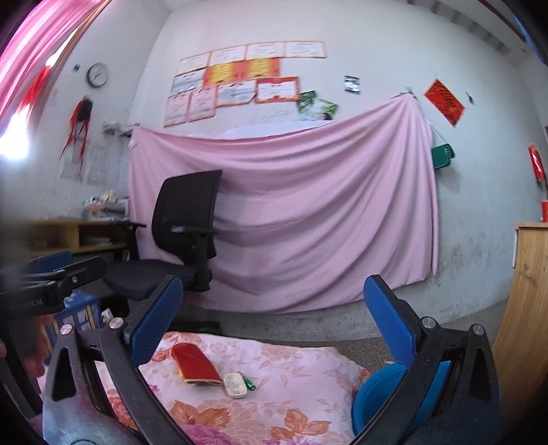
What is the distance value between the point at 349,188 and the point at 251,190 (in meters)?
0.52

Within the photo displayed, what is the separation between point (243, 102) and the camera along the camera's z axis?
1187mm

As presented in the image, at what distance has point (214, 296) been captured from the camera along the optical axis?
109.3cm

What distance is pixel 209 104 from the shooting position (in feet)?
4.00

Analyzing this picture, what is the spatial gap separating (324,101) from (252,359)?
1303mm

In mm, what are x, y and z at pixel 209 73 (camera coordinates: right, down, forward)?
(-451, -1066, 1233)

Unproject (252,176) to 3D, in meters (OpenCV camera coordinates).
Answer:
(-0.094, -0.221, 1.097)

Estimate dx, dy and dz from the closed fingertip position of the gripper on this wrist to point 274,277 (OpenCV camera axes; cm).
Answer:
(1.8, 27.5, 93.4)

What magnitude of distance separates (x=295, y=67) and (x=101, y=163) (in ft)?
4.98

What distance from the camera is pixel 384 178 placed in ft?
3.33

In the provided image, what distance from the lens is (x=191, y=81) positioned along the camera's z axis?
4.104ft

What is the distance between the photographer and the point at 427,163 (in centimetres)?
94.3

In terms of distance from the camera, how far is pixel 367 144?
1.04 metres

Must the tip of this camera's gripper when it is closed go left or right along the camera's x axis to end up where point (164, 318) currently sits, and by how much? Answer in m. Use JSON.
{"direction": "left", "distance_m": 0.051}

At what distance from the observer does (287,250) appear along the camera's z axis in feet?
3.51

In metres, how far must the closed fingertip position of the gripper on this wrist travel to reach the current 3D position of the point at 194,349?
0.26

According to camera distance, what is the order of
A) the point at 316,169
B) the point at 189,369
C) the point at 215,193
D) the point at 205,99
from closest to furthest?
the point at 189,369, the point at 215,193, the point at 316,169, the point at 205,99

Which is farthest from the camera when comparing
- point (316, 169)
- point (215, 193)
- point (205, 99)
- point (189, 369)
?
point (205, 99)

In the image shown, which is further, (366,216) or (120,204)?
(120,204)

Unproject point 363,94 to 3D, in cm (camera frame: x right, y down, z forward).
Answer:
(59.4, -78.7, 108.0)

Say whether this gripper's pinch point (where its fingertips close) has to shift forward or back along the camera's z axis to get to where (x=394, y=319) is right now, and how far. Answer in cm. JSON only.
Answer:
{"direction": "back", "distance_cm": 5.8}

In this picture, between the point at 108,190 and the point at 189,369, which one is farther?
the point at 108,190

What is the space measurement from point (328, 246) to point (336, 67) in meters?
1.18

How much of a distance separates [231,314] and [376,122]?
1440 mm

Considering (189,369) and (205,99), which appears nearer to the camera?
(189,369)

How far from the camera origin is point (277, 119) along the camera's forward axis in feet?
3.78

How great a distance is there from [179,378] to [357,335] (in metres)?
1.16
